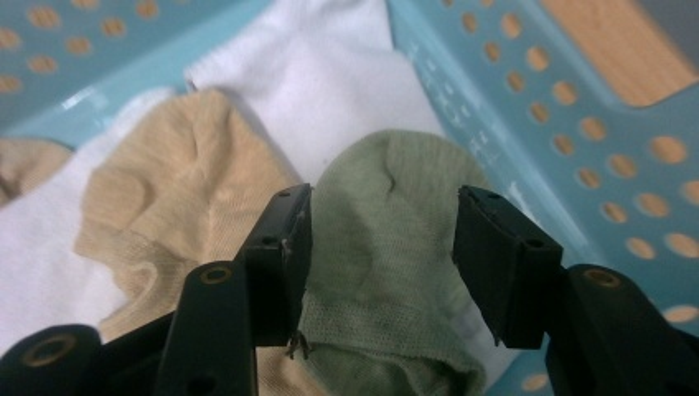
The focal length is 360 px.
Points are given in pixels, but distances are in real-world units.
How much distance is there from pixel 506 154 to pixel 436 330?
94 millimetres

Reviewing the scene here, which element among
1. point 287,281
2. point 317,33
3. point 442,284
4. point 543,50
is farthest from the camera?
point 317,33

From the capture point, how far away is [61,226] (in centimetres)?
12.8

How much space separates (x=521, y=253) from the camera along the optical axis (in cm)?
6.9

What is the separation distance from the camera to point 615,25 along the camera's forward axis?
96 millimetres

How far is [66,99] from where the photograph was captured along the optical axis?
15.4cm

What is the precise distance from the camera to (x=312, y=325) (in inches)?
3.95

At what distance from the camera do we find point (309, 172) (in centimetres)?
14.0

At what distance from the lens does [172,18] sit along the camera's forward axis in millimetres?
151

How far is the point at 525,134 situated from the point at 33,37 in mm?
188

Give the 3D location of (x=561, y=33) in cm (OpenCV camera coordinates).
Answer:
(6.6, -5.1, 11.1)

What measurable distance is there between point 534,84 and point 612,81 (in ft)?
0.091

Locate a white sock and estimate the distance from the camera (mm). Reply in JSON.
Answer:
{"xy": [322, 66], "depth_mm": 144}

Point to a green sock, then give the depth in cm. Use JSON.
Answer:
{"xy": [388, 215], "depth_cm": 11.5}

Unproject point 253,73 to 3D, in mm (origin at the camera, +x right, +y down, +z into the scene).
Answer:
(-38, -49, 140)

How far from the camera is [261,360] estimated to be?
0.120m

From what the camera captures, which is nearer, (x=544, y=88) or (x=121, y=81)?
(x=544, y=88)

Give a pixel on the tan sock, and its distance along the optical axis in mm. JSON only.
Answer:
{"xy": [173, 190], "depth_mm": 125}

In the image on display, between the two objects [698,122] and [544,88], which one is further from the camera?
[544,88]

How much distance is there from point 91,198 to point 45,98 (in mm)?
61
